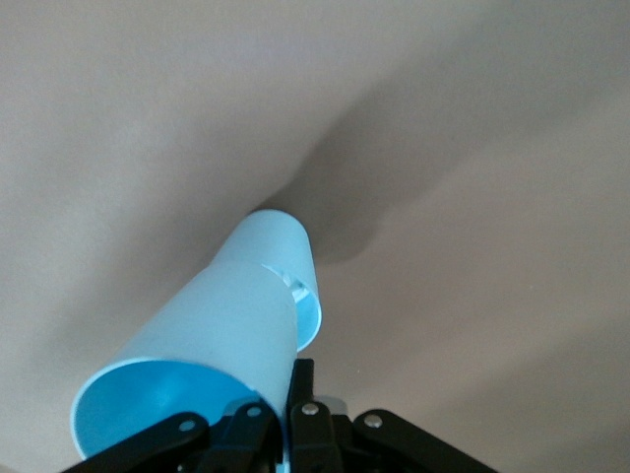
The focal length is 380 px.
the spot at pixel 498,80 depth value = 22.8 centimetres
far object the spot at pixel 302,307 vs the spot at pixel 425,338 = the spot at pixel 425,338
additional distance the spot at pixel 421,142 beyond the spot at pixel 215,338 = 12.3 centimetres
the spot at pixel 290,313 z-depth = 17.4 centimetres
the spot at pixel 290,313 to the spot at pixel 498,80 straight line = 18.5 centimetres
